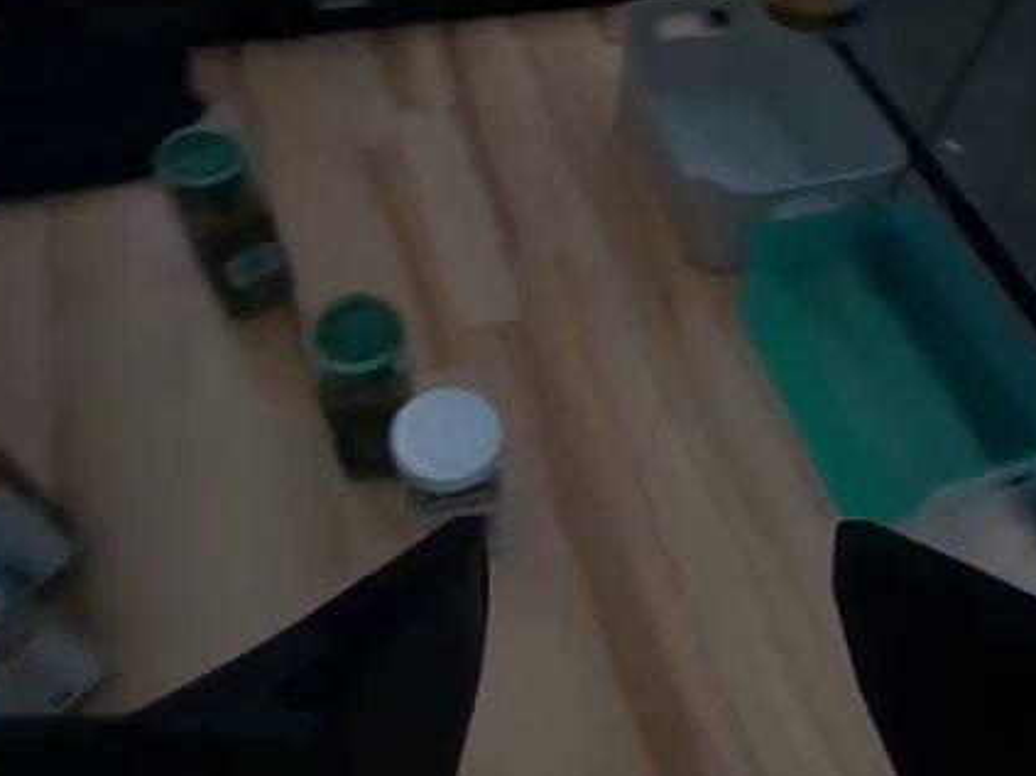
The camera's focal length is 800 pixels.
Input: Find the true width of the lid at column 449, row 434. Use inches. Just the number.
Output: 1.8
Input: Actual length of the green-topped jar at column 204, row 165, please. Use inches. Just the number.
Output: 4.3
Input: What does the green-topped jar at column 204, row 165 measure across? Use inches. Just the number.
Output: 1.7
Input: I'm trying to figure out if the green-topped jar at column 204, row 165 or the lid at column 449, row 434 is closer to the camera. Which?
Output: lid
